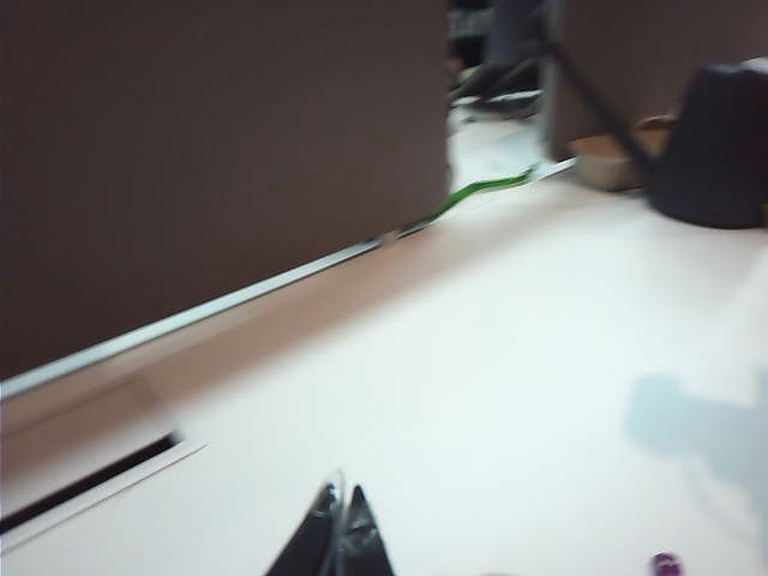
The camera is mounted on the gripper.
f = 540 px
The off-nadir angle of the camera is 59°.
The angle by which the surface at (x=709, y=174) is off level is 85°.
